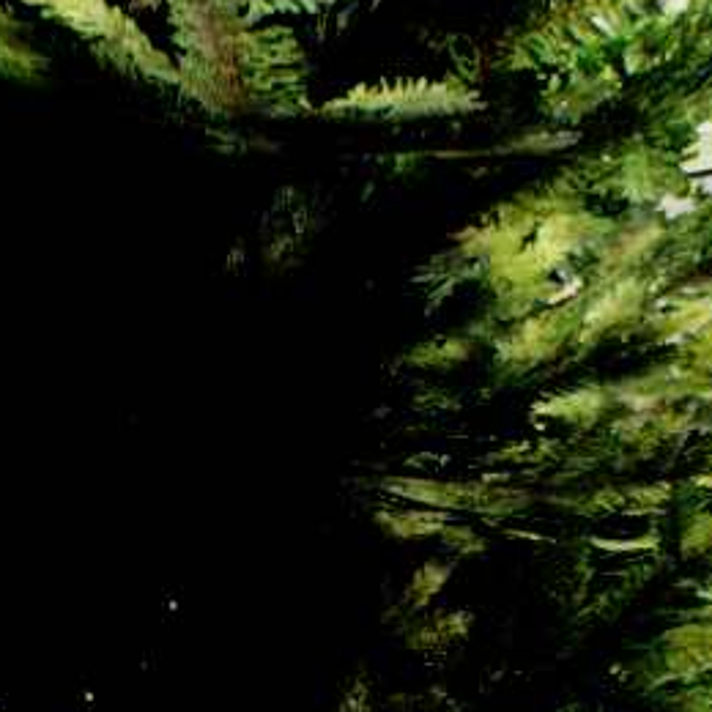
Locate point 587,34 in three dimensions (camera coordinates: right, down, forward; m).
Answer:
(0.28, -0.38, 1.31)

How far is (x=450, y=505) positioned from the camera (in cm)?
259

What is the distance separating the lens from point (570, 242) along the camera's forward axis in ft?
5.05

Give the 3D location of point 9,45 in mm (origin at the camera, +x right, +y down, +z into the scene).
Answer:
(-353, -298, 932)

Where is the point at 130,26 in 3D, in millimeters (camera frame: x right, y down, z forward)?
(-212, -285, 864)

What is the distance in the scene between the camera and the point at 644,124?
1388 mm

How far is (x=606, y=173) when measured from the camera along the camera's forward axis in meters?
2.92

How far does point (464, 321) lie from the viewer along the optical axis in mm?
1721

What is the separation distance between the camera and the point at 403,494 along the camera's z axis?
2.60 metres

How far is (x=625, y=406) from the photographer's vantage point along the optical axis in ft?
7.73

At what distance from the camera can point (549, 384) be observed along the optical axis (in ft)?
6.09

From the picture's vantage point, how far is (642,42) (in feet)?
10.4
